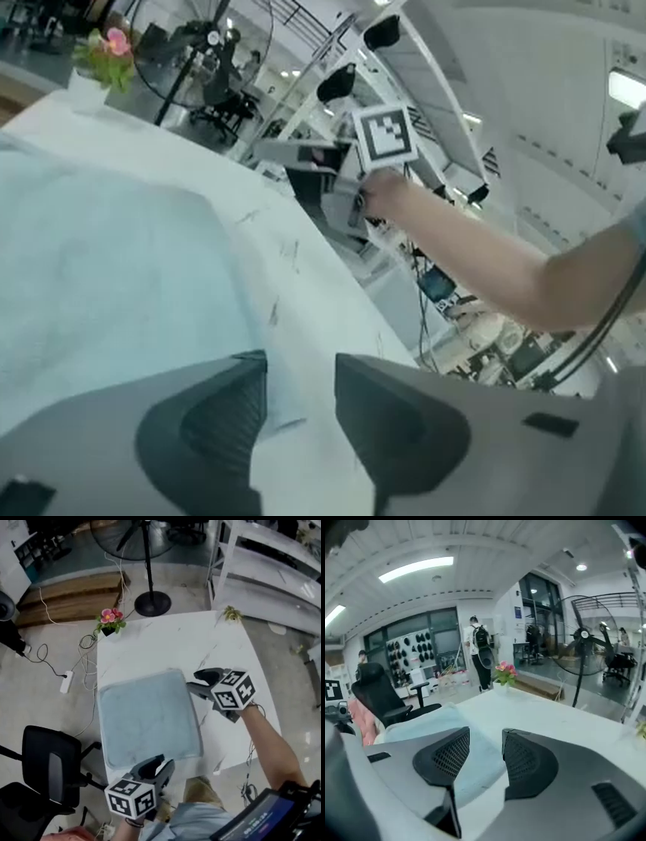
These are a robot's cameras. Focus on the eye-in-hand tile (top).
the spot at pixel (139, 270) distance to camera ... 18 centimeters
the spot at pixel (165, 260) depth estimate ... 21 centimeters
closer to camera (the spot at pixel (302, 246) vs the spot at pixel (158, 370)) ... The spot at pixel (158, 370)
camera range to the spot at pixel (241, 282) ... 28 centimeters
